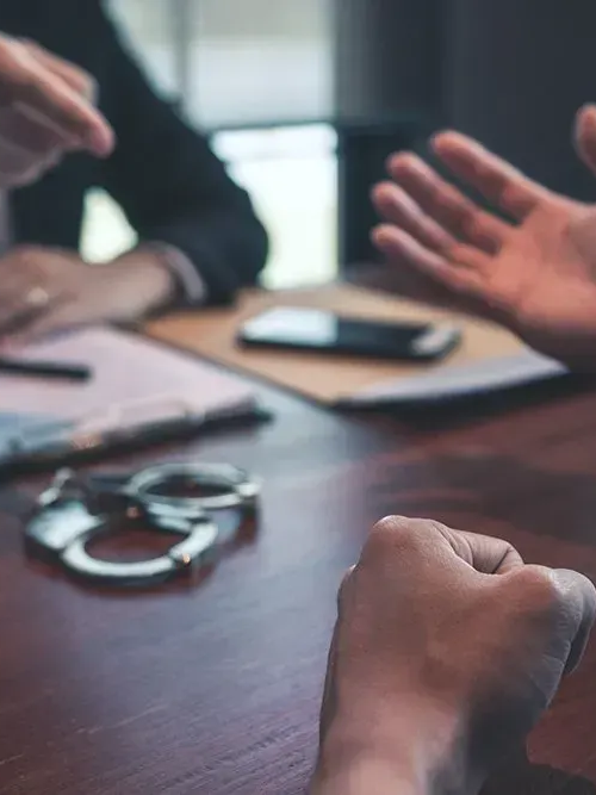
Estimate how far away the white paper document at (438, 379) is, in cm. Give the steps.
Opposite edges: (346, 405), (555, 360)
Real size across the line of sight ~ 16.0 cm
Apparent size = sqrt((555 - 346)**2 + (405 - 360)**2) = 214 px
Focal length ~ 1110 px
Distance from the camera = focal length * real size / apparent size = 1110 * 16.0 / 214 = 83.0 cm
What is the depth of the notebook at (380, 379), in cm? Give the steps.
Opposite edges: (146, 334), (513, 334)
Real size across the line of sight ~ 29.3 cm
Apparent size = 513 - 146 = 367 px
Distance from the camera = focal length * real size / apparent size = 1110 * 29.3 / 367 = 88.6 cm
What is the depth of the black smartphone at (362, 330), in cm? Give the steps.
Opposite edges: (243, 323), (456, 345)
Real size across the line of sight ~ 18.1 cm
Apparent size = sqrt((456 - 243)**2 + (345 - 323)**2) = 214 px
Distance from the camera = focal length * real size / apparent size = 1110 * 18.1 / 214 = 93.9 cm
